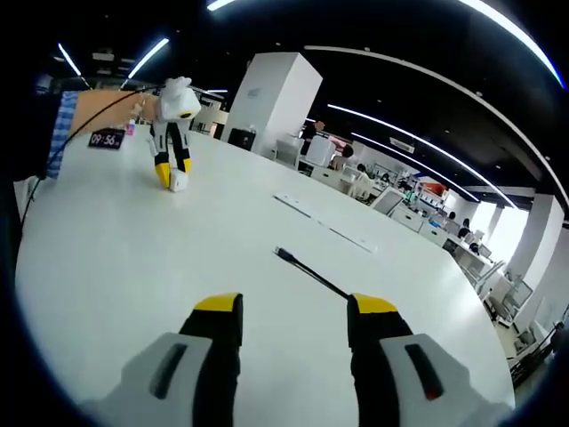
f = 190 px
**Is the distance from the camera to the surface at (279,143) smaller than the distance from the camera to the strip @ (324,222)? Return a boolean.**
false

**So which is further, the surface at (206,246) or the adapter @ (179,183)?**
the adapter @ (179,183)

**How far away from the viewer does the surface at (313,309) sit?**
18.7 centimetres

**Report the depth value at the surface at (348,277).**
27.1 centimetres

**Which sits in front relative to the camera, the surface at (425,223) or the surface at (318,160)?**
the surface at (425,223)

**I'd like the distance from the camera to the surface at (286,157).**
272.6 centimetres

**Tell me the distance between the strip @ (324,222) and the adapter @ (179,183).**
34.0 centimetres

